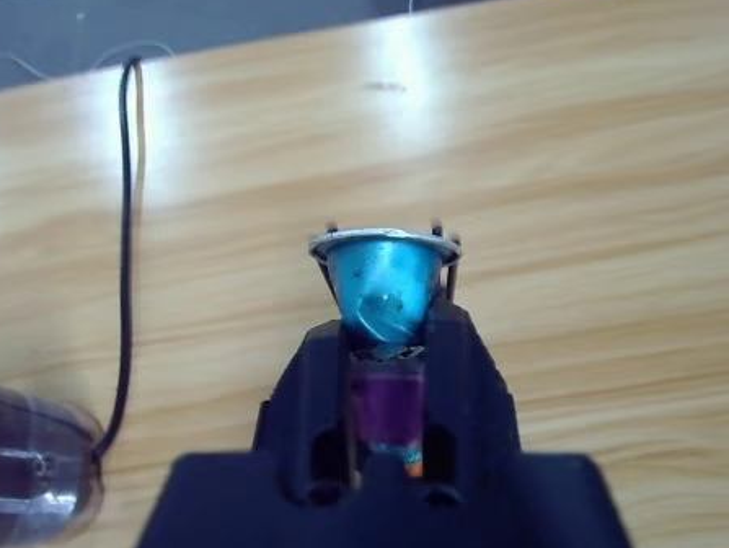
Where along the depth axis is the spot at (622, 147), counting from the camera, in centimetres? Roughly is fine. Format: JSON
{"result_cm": 39}
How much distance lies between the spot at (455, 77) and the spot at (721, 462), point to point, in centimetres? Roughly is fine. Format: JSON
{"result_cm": 36}
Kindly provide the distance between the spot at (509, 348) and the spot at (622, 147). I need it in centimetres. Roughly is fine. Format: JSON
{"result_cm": 19}
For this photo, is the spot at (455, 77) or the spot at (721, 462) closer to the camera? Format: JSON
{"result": "spot at (721, 462)"}
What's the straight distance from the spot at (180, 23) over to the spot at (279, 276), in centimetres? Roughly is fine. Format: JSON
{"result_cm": 155}
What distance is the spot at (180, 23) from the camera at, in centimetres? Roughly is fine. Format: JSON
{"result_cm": 163}
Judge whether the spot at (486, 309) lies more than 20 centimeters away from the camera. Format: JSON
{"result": true}
